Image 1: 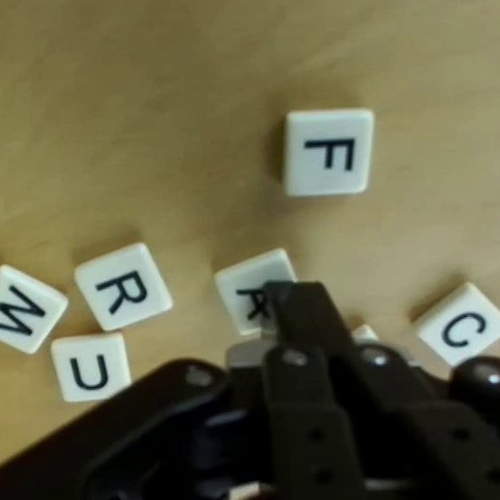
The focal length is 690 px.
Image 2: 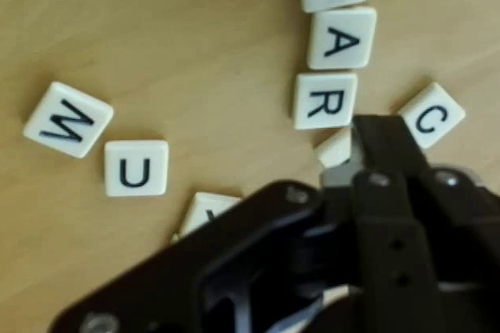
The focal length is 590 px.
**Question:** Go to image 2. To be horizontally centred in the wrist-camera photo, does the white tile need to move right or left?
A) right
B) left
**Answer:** A)

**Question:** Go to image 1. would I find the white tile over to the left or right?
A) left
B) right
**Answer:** A)

